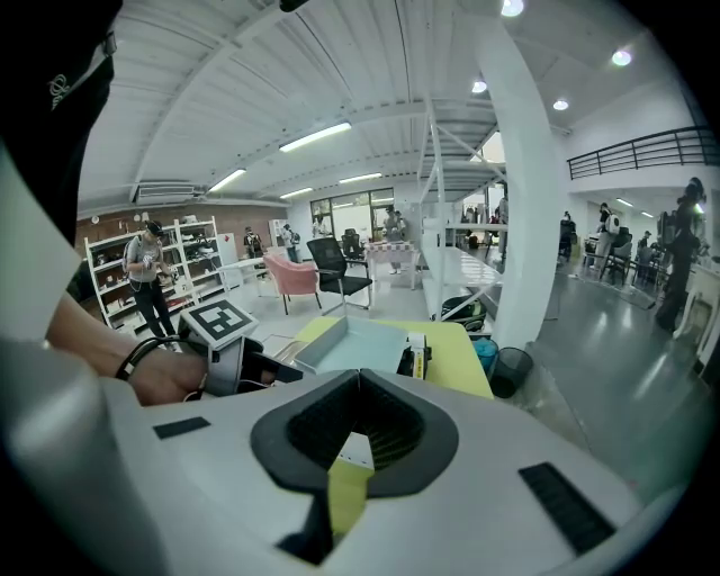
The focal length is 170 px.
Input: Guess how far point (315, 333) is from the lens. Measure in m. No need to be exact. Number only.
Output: 0.6
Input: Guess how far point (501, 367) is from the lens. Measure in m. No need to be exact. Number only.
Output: 0.8
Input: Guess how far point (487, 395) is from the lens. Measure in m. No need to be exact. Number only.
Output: 0.3
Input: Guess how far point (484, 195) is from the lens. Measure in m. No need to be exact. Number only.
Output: 4.2
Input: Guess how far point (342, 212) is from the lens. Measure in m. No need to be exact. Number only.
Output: 4.9
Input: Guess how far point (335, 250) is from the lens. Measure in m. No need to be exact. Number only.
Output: 2.1
